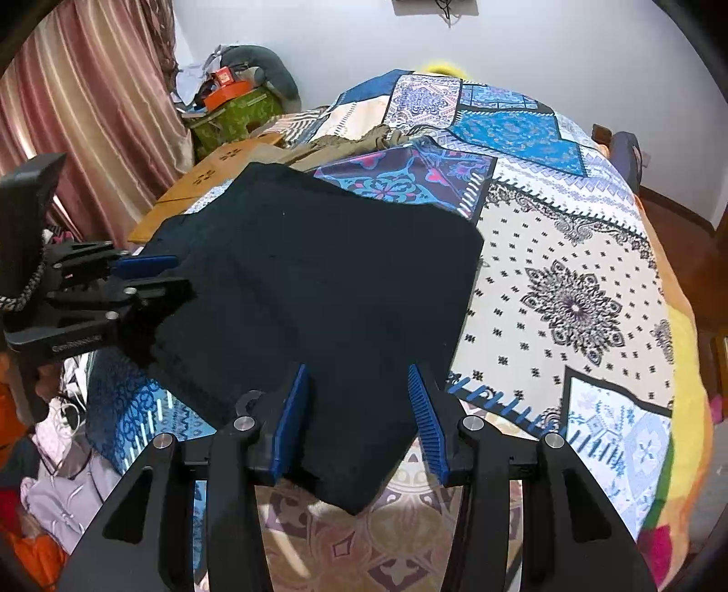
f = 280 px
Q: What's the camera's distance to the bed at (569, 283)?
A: About 19.8cm from the camera.
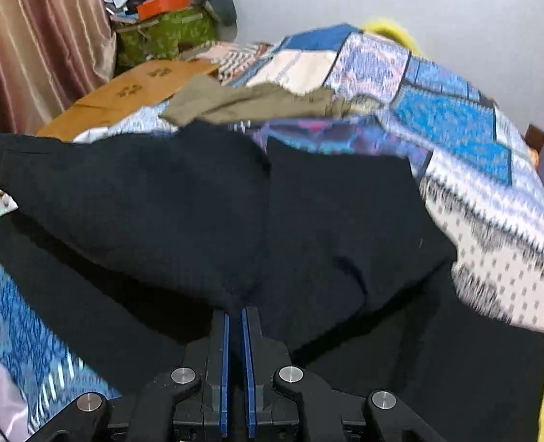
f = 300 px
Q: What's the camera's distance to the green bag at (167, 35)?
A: About 131.7cm from the camera.
